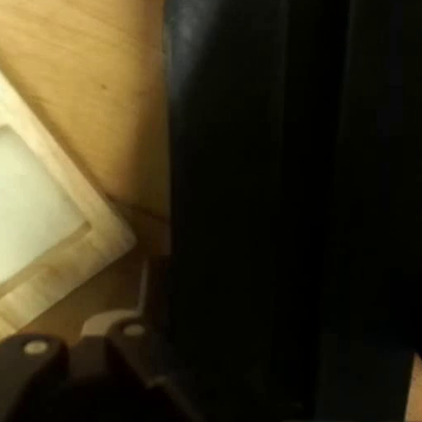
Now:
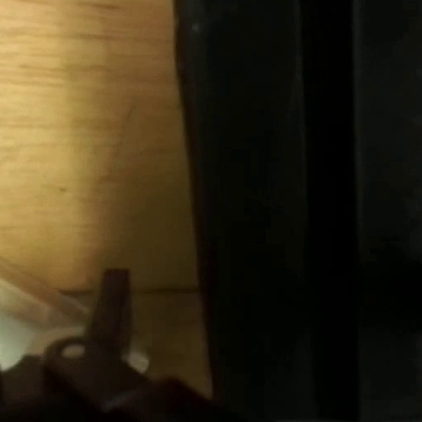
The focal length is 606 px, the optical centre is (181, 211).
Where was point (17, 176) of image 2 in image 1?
[72, 58]
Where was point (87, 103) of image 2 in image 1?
[155, 23]
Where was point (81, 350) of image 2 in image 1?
on the gripper
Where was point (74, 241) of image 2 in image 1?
[93, 136]
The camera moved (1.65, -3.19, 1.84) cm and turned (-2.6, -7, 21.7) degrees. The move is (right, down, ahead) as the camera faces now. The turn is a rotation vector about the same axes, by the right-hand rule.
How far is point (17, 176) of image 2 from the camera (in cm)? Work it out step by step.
Match in image 1: (72, 58)
Lens distortion: small
Corrected for the turn = (72, 58) rotated by (2.6, 7, -21.7) degrees = (91, 70)
Shift in y = 70 - 176 = -106 px
Pixels from centre = 70 - 211 = -141 px
Depth = (focal length * move down - pixels from centre * move ahead) / shift = (606 * (-3.19) - (-141) * 1.84) / (-106) = (-1933.14 - (-259.44)) / (-106) = -1673.7 / (-106) = 15.8 cm
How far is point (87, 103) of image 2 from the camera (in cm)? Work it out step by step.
Match in image 1: (155, 23)
Lens distortion: small
Corrected for the turn = (155, 23) rotated by (2.6, 7, -21.7) degrees = (154, 3)
Shift in y = 3 - 103 = -100 px
Pixels from centre = 3 - 211 = -208 px
Depth = (focal length * move down - pixels from centre * move ahead) / shift = (606 * (-3.19) - (-208) * 1.84) / (-100) = (-1933.14 - (-382.72)) / (-100) = -1550.42 / (-100) = 15.5 cm
